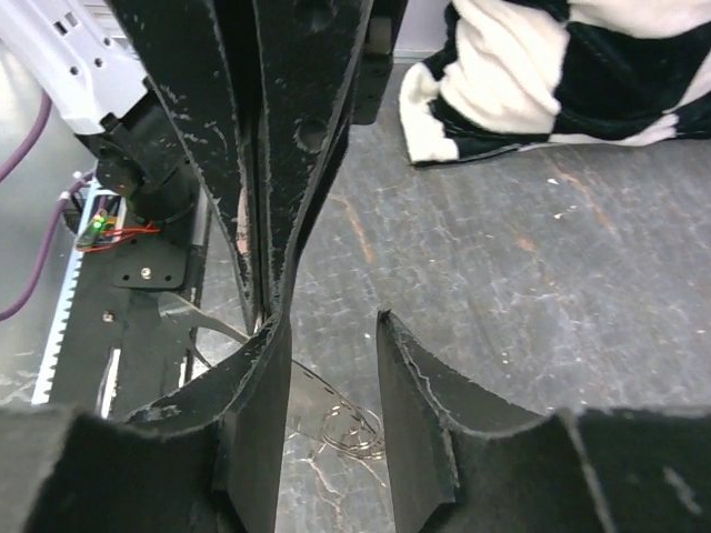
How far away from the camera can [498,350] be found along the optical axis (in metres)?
0.46

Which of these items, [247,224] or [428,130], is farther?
[428,130]

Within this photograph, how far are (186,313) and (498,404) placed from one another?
0.41 meters

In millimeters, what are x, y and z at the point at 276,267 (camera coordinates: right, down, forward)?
(-24, 0, 145)

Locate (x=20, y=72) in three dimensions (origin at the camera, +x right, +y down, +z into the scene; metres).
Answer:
(-0.407, -0.235, 0.564)

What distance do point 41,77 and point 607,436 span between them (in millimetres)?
409

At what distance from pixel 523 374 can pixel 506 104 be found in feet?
0.92

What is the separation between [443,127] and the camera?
0.56 m

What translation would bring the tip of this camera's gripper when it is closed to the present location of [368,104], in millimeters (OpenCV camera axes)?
(11, -71, 12)

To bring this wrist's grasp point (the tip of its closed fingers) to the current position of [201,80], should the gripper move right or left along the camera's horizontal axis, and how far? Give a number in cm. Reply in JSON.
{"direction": "left", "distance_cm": 2.7}

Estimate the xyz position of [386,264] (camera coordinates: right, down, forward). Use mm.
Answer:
(31, -2, 491)

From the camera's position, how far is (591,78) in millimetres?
480

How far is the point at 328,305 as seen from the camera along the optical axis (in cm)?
46.6

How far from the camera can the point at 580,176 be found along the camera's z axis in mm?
563

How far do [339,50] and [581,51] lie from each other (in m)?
0.46

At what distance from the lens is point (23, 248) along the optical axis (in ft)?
1.52

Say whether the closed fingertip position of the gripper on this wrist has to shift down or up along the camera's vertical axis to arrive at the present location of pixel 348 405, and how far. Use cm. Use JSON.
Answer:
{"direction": "down", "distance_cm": 10.6}

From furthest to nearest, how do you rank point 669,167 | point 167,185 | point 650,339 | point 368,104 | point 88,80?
point 669,167, point 650,339, point 167,185, point 88,80, point 368,104

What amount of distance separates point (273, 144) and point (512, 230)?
44.7cm

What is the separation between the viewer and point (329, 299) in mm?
469

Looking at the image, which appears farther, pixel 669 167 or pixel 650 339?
pixel 669 167

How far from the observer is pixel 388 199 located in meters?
0.53

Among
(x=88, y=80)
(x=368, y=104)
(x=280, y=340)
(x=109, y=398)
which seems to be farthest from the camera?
(x=109, y=398)

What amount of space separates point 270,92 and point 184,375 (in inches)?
14.66

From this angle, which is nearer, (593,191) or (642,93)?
(642,93)

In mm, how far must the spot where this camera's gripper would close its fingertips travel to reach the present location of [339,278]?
331

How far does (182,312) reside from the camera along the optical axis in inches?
17.64
